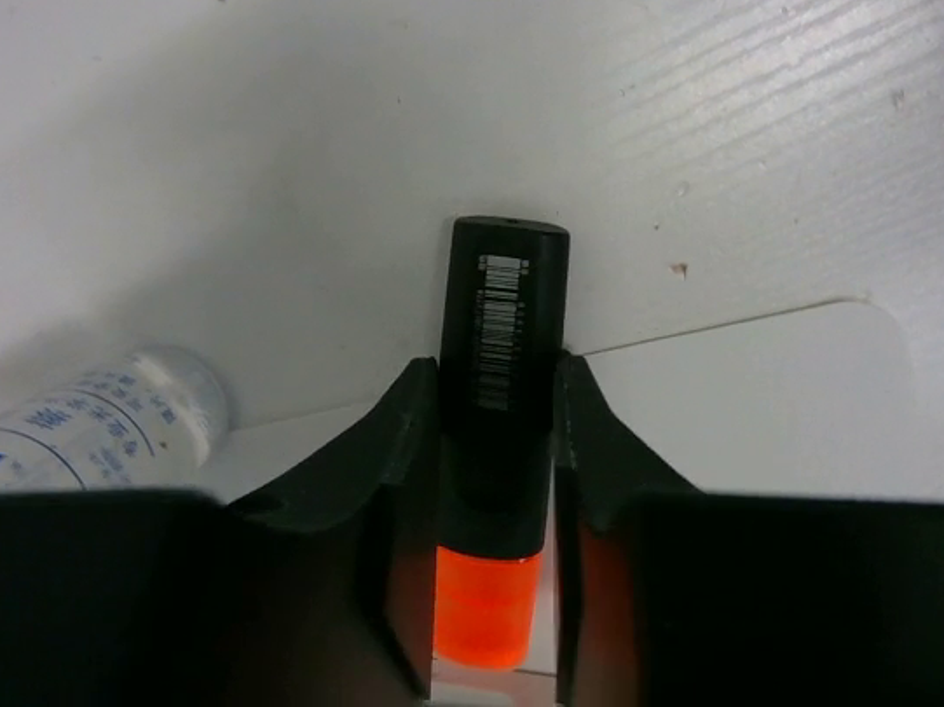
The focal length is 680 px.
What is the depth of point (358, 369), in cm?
15.6
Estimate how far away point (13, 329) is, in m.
0.159
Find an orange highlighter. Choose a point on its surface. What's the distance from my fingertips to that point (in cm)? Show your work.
Where the fingertips would meet: pixel (499, 372), depth ≈ 14.9 cm
Orange highlighter: pixel (508, 262), depth ≈ 13.6 cm
Forward = object depth − fingertip depth = 13.6 − 14.9 = -1.3 cm
Right of the fingertips ≈ 0.2 cm
Down from the fingertips ≈ -2.3 cm
Total distance = √(forward² + right² + down²) = √((-1.3)² + 0.2² + (-2.3)²) = 2.6 cm
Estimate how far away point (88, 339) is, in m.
0.159
